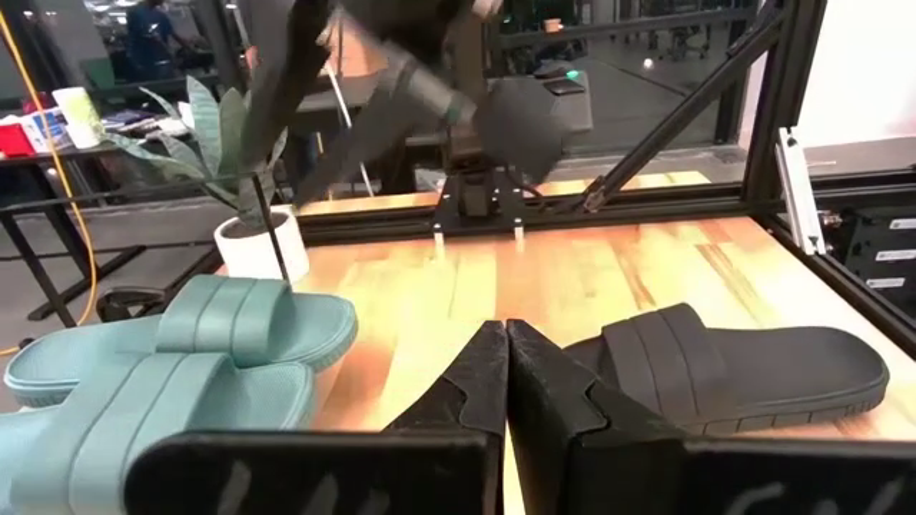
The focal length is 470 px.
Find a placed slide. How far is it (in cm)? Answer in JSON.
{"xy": [239, 316], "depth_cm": 33.1}
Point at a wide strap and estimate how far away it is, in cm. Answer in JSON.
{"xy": [669, 364], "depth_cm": 30.8}
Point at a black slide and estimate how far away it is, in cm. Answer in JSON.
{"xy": [730, 381], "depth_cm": 29.5}
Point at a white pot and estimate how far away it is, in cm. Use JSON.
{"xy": [249, 258], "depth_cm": 54.9}
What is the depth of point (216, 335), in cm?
31.8
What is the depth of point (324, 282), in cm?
58.4
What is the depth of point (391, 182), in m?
0.980
